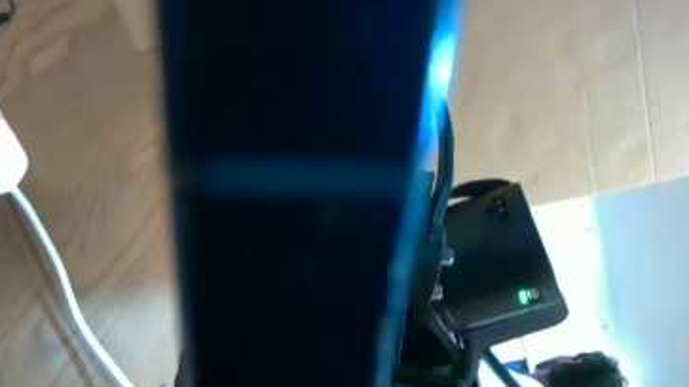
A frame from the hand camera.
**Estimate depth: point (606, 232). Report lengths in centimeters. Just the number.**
391.1

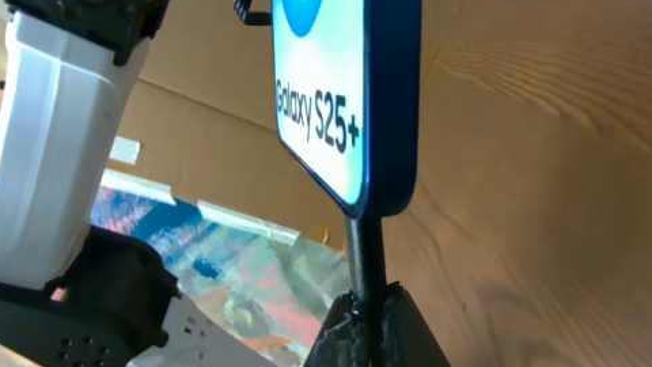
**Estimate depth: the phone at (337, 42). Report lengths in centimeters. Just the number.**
6.4

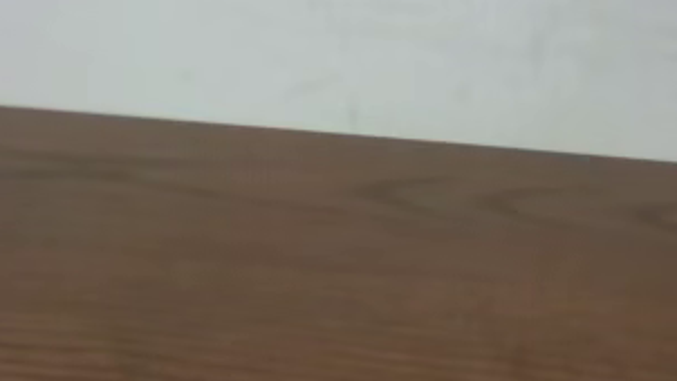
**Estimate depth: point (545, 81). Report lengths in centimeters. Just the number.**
57.8

